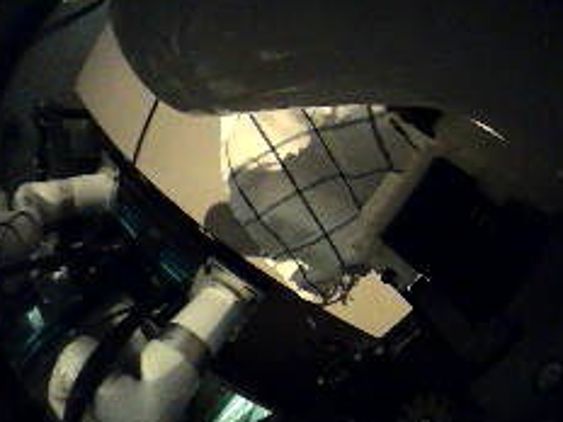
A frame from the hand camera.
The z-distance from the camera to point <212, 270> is 354 mm.
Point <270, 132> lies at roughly 189 mm from the camera.
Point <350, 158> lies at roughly 163 mm from the camera.
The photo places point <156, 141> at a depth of 298 mm.
